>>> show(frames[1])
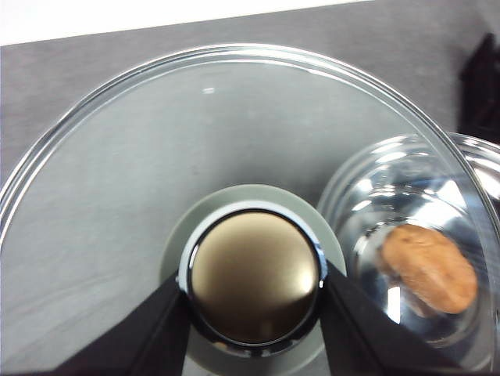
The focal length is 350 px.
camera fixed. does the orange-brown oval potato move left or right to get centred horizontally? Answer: Left
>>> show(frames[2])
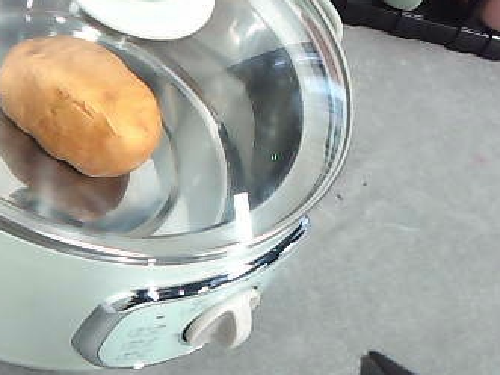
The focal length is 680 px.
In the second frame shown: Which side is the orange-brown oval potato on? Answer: Left
